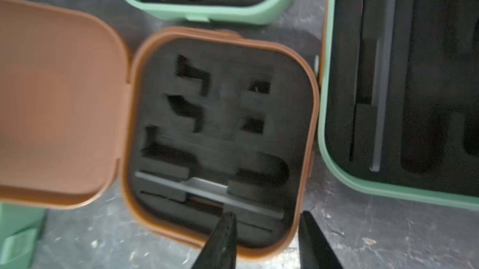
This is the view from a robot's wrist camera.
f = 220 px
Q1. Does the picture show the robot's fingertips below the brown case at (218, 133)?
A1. Yes.

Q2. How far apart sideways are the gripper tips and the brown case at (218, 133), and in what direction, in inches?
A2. Probably 1.2 in to the left.

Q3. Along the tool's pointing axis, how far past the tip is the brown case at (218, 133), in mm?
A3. The brown case at (218, 133) is 41 mm ahead.

